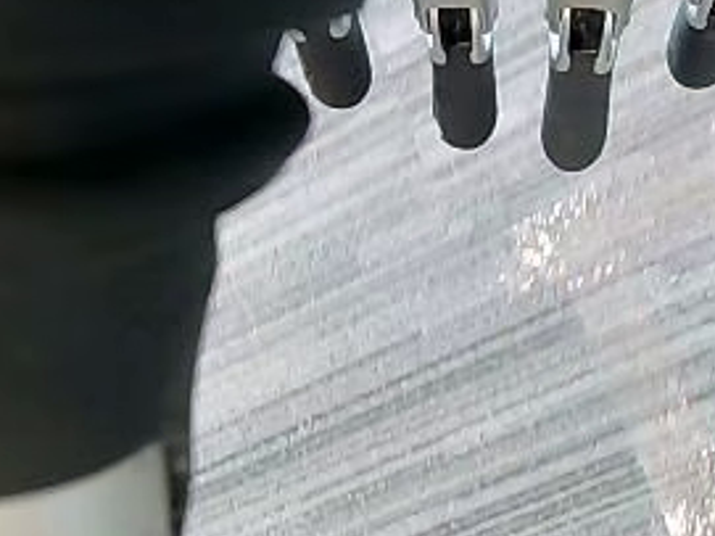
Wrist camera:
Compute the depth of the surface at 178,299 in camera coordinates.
57 millimeters

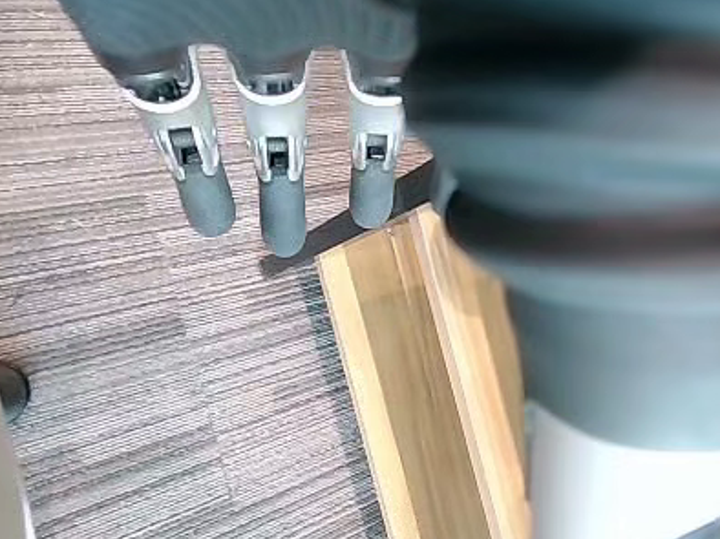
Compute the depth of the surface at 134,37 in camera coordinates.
80 millimeters

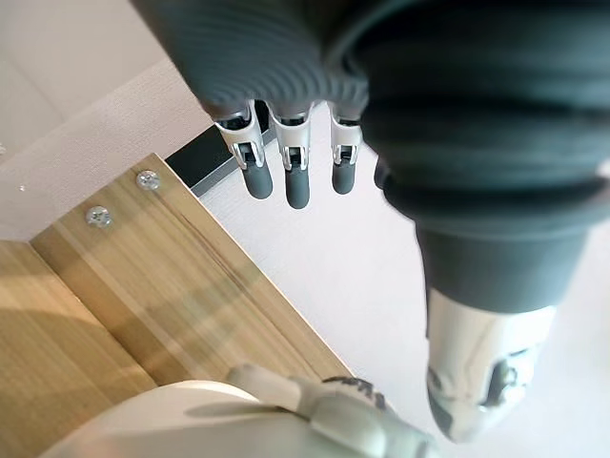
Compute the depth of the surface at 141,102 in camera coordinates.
134 millimeters

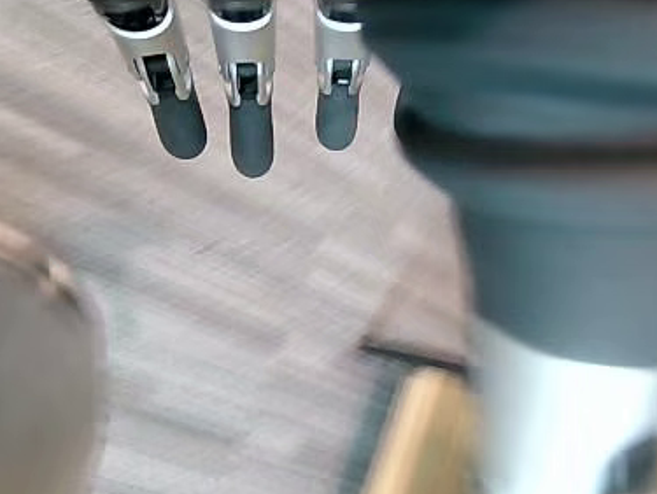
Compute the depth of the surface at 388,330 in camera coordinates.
682 millimeters

